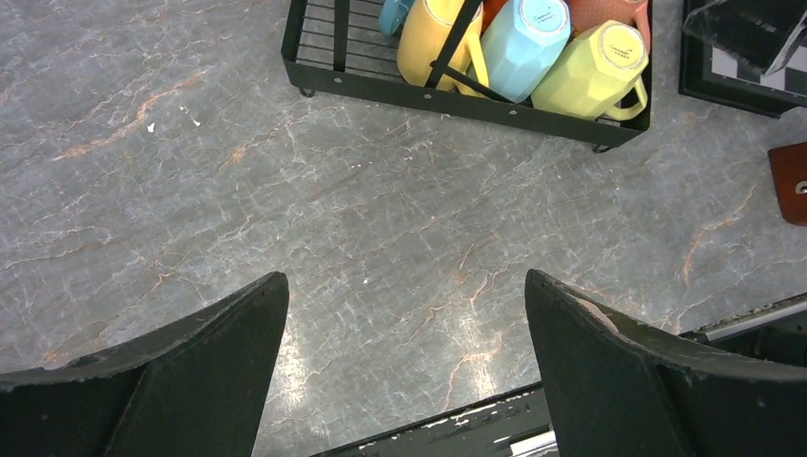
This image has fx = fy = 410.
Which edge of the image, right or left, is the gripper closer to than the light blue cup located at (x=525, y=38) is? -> left
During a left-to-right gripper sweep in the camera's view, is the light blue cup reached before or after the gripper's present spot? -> after
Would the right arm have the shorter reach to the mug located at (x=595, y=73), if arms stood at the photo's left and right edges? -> yes
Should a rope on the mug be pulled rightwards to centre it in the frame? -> no
